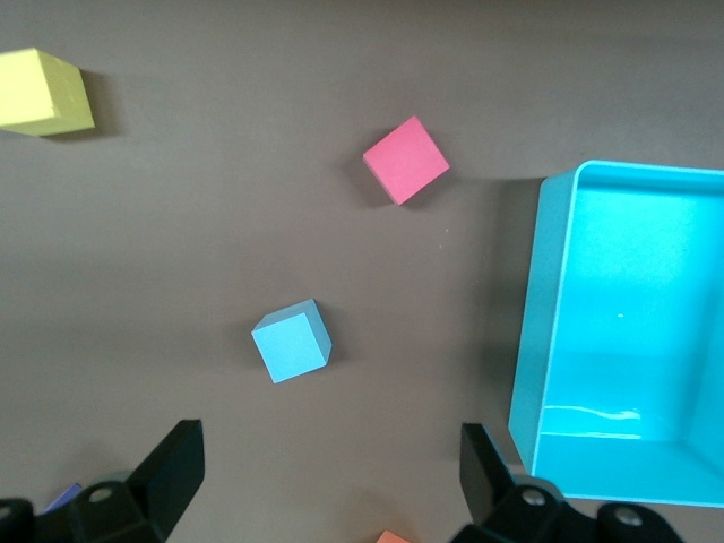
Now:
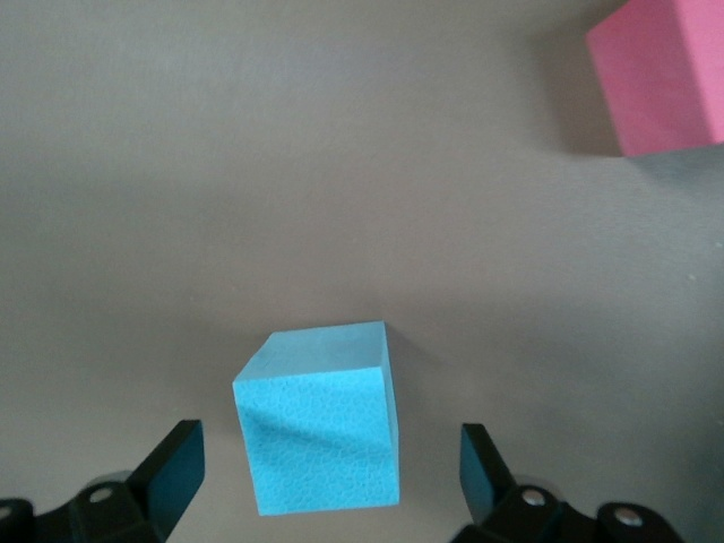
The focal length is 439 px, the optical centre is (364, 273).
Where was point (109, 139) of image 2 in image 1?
[175, 248]
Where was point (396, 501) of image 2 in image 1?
[325, 364]
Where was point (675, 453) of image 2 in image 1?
[462, 326]
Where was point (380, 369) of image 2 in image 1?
[304, 313]
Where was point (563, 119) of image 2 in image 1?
[365, 194]
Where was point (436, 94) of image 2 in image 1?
[308, 197]
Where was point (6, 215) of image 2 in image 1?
[137, 291]
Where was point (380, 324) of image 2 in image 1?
[311, 299]
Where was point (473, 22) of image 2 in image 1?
[316, 164]
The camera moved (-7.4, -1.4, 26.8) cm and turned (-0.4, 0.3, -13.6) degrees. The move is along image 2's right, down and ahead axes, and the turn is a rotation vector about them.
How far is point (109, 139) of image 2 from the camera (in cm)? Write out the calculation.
In image 1: (175, 248)
Lens distortion: small
Corrected for the turn = (175, 248) rotated by (0.4, -0.3, 13.6) degrees = (184, 201)
Parallax in x = 184 - 109 = 75 px
Pixels from centre = 184 - 364 = -180 px
Depth = (focal length * move right - pixels from centre * move ahead) / parallax = (439 * (-7.4) - (-180) * 26.8) / 75 = (-3248.6 - (-4824)) / 75 = 1575.4 / 75 = 21.0 cm
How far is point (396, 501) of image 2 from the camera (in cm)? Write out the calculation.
In image 1: (325, 364)
Lens distortion: small
Corrected for the turn = (325, 364) rotated by (0.4, -0.3, 13.6) degrees = (303, 349)
Parallax in y = 349 - 501 = -152 px
Pixels from centre = 349 - 273 = 76 px
Depth = (focal length * move down - pixels from centre * move ahead) / parallax = (439 * (-1.4) - 76 * 26.8) / (-152) = (-614.6 - 2036.8) / (-152) = -2651.4 / (-152) = 17.4 cm
